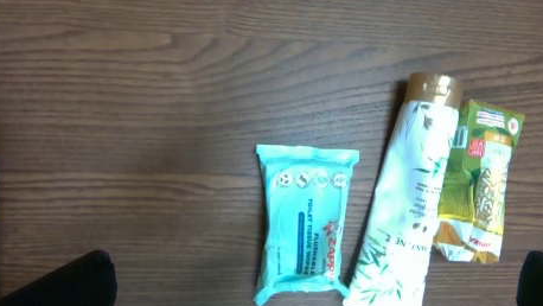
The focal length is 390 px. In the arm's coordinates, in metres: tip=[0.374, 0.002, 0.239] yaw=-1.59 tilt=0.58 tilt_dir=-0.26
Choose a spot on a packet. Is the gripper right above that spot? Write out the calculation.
Packet: pixel (306, 172)
Spot straight below the gripper: (266, 206)
Offset right in the picture ≈ 0.032 m
Offset up in the picture ≈ 0.028 m
Picture right, in the arm's axes = (cos(yaw), sin(yaw)) = (cos(-1.59), sin(-1.59)) = (-0.019, -1.000)
Picture up, in the arm's axes = (-sin(yaw), cos(yaw)) = (1.000, -0.019)
Move = offset right × picture right + offset up × picture up = 0.032 × (-0.019, -1.000) + 0.028 × (1.000, -0.019) = (0.027, -0.033) m
Goal = tip + move = (0.374, 0.002) + (0.027, -0.033) = (0.401, -0.031) m
Distance to move = √(0.027² + (-0.033)²) = 0.043 m
Lined up (within 0.02 m)? 0.043 ≥ 0.02, so no
